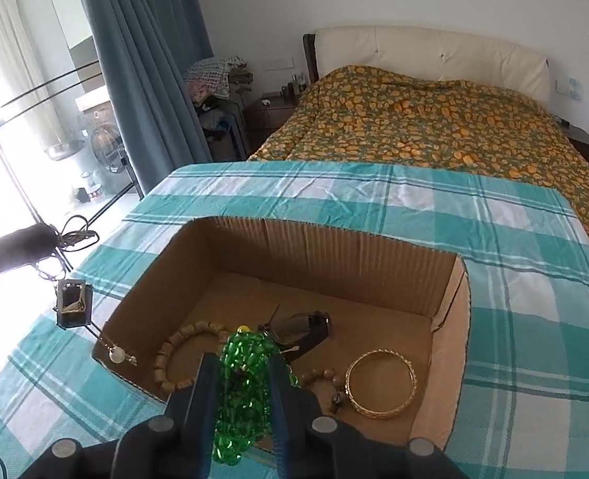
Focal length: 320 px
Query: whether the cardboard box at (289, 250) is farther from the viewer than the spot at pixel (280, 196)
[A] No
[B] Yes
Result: [A] No
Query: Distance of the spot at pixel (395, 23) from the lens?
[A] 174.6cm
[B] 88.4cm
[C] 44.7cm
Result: [A] 174.6cm
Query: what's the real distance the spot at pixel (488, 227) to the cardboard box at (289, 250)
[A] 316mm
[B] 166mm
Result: [A] 316mm
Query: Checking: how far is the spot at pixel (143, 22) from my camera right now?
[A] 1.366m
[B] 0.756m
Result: [A] 1.366m
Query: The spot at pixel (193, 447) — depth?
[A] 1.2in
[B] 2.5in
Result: [B] 2.5in
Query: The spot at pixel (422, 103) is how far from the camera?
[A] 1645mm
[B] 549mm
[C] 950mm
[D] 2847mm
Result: [A] 1645mm
